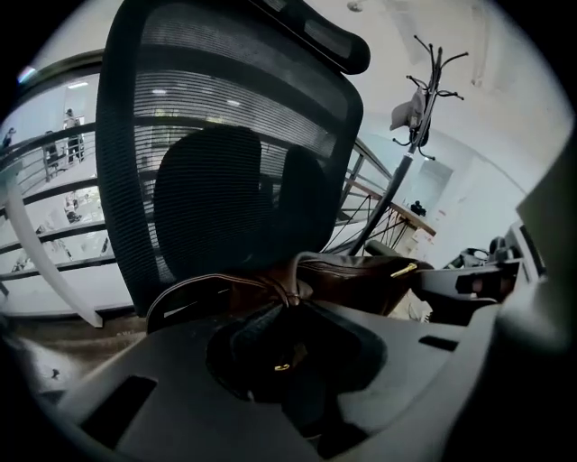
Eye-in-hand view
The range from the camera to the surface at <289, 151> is 20.5 cm.
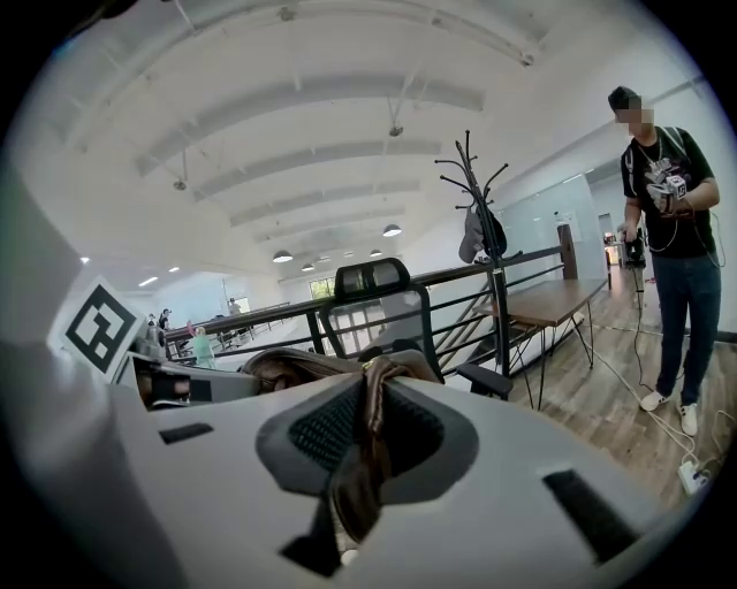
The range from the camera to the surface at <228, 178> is 270.6 cm.
